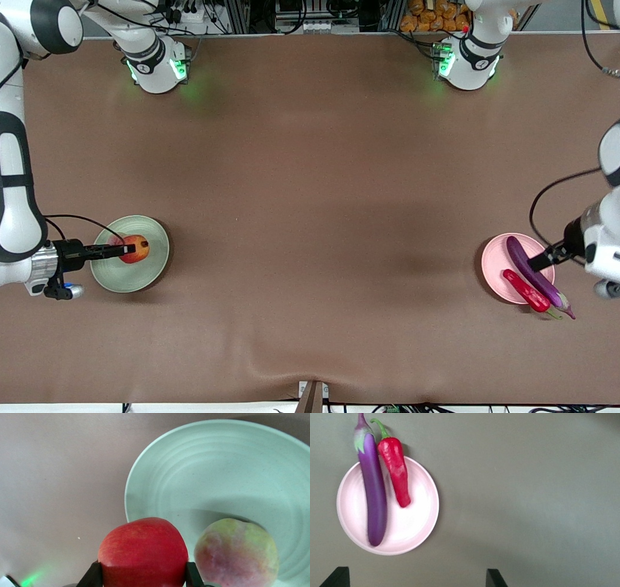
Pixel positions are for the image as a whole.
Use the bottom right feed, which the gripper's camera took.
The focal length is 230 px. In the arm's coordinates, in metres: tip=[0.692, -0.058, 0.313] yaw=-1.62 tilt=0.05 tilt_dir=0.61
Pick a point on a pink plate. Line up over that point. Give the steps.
Pink plate: pixel (418, 522)
Where the gripper would land: (432, 519)
Gap right in the picture ≈ -0.029 m
Gap up in the picture ≈ -0.006 m
Picture right, in the arm's axes = (cos(yaw), sin(yaw)) = (cos(-1.62), sin(-1.62)) = (-0.049, -0.999)
Picture up, in the arm's axes = (-sin(yaw), cos(yaw)) = (0.999, -0.049)
Move = gap right × picture right + gap up × picture up = -0.029 × (-0.049, -0.999) + (-0.006) × (0.999, -0.049) = (-0.005, 0.029) m
Target = tip + move = (0.692, -0.058) + (-0.005, 0.029) = (0.687, -0.029) m
Length of the move = √((-0.005)² + 0.029²) = 0.029 m
Lined up before the move (within 0.02 m)? 0.029 ≥ 0.02, so no
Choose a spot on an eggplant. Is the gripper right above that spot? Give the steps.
Eggplant: pixel (374, 492)
Where the gripper would land: (432, 519)
Gap right in the picture ≈ -0.104 m
Gap up in the picture ≈ 0.056 m
Picture right, in the arm's axes = (cos(yaw), sin(yaw)) = (cos(-1.62), sin(-1.62)) = (-0.049, -0.999)
Picture up, in the arm's axes = (-sin(yaw), cos(yaw)) = (0.999, -0.049)
Move = gap right × picture right + gap up × picture up = -0.104 × (-0.049, -0.999) + 0.056 × (0.999, -0.049) = (0.061, 0.101) m
Target = tip + move = (0.692, -0.058) + (0.061, 0.101) = (0.753, 0.043) m
Length of the move = √(0.061² + 0.101²) = 0.118 m
Lined up (within 0.02 m)? 0.118 ≥ 0.02, so no
